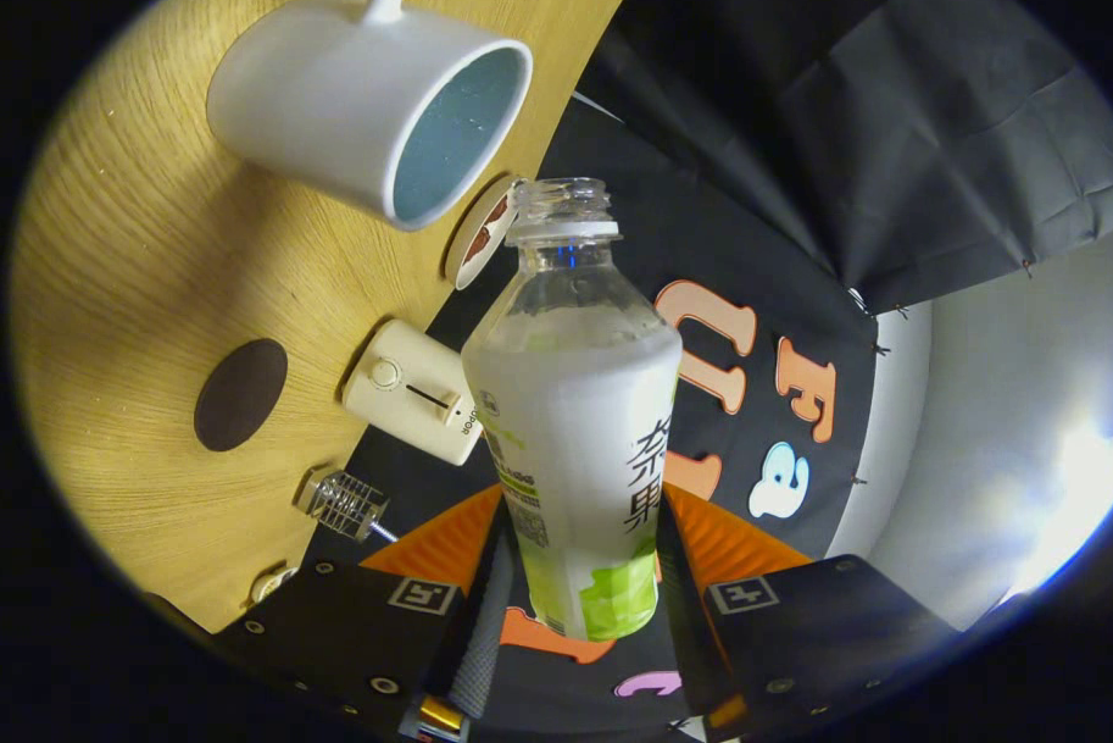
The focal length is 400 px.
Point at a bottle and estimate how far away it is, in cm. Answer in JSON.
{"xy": [574, 344], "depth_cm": 8.6}
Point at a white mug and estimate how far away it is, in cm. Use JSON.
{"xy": [368, 92], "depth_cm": 7.2}
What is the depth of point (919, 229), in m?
0.932
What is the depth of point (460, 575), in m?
0.079
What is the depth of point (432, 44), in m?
0.073
